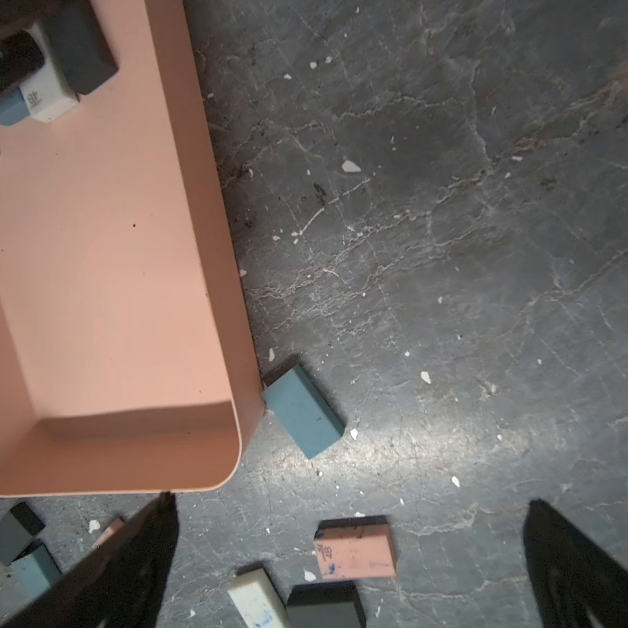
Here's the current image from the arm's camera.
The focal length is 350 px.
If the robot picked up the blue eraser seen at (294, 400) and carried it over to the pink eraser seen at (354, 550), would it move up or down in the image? Down.
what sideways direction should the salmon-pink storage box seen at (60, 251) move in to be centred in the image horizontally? Right.
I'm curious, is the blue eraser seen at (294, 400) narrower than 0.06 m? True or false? True.
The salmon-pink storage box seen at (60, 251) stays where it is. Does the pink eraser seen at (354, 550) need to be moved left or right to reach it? Left.
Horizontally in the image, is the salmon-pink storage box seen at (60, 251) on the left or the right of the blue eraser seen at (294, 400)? Left.
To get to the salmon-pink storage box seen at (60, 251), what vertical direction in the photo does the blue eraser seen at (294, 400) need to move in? Up.
